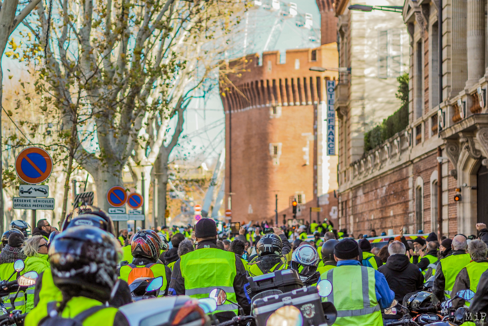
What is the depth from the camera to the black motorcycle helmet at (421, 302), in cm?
1402.3
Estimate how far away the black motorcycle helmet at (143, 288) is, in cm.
1043.7
